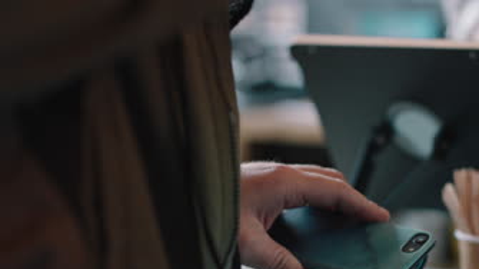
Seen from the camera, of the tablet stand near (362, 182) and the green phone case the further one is the tablet stand.
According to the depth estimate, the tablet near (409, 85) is 145.0 centimeters from the camera.
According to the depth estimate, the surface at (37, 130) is 76.7 centimeters from the camera.
